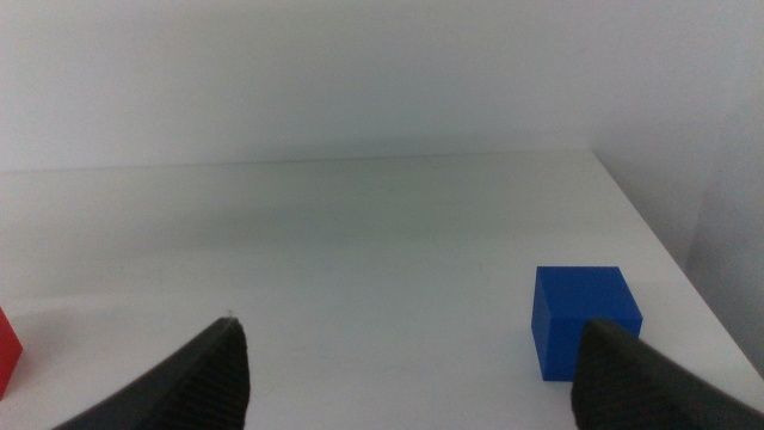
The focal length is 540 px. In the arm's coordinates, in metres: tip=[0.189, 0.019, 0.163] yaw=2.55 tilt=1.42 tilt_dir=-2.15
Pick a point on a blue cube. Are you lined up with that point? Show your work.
Blue cube: at (581, 293)
Where the gripper would land if lowered straight down: below the picture
Gap right in the picture ≈ 0.110 m
Gap up in the picture ≈ 0.177 m
Picture right, in the arm's axes = (cos(yaw), sin(yaw)) = (cos(2.55), sin(2.55)) = (-0.830, 0.558)
Picture up, in the arm's axes = (-sin(yaw), cos(yaw)) = (-0.558, -0.830)
Move = gap right * picture right + gap up * picture up = 0.110 * (-0.830, 0.558) + 0.177 * (-0.558, -0.830) = (-0.190, -0.086) m
Target = tip + move = (0.189, 0.019) + (-0.190, -0.086) = (-0.001, -0.067) m
Distance to move = sqrt((-0.190)^2 + (-0.086)^2) = 0.209 m
Lined up (within 0.02 m)? 0.209 >= 0.02, so no
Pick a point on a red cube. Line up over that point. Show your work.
Red cube: at (12, 348)
Where the gripper would land if lowered straight down: below the picture
Gap right in the picture ≈ -0.262 m
Gap up in the picture ≈ 0.185 m
Picture right, in the arm's axes = (cos(yaw), sin(yaw)) = (cos(2.55), sin(2.55)) = (-0.830, 0.558)
Picture up, in the arm's axes = (-sin(yaw), cos(yaw)) = (-0.558, -0.830)
Move = gap right * picture right + gap up * picture up = -0.262 * (-0.830, 0.558) + 0.185 * (-0.558, -0.830) = (0.114, -0.300) m
Target = tip + move = (0.189, 0.019) + (0.114, -0.300) = (0.303, -0.281) m
Distance to move = sqrt(0.114^2 + (-0.300)^2) = 0.321 m
Lined up to begin with (within 0.02 m)? 0.321 >= 0.02, so no
